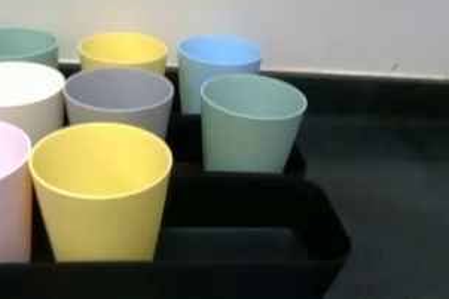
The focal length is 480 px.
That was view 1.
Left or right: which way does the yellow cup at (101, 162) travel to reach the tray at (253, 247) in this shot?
right
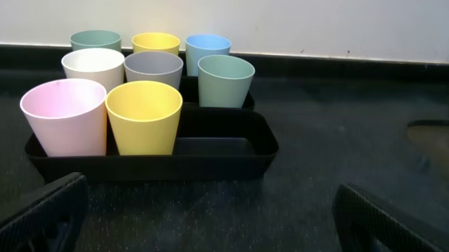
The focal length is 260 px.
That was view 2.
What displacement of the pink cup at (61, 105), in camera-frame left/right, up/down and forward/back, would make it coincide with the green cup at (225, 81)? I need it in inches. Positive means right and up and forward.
[+6.8, +1.2, +1.8]
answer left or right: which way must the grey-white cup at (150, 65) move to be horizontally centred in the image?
right
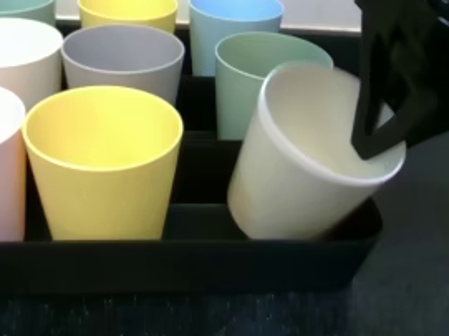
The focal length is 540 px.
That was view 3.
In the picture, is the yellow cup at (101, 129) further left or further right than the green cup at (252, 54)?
left
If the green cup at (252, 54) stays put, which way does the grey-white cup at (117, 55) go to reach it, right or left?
right
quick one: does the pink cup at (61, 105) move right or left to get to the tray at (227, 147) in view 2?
right
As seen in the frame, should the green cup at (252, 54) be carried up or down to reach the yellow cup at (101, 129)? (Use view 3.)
down
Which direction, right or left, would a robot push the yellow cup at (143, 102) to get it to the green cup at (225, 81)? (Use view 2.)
right
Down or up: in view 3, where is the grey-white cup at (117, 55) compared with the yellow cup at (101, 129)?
up
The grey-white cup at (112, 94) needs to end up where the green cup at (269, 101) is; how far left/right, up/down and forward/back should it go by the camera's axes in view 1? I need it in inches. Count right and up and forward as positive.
[+4.6, -0.2, +0.4]
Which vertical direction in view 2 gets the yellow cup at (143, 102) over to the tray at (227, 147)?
down
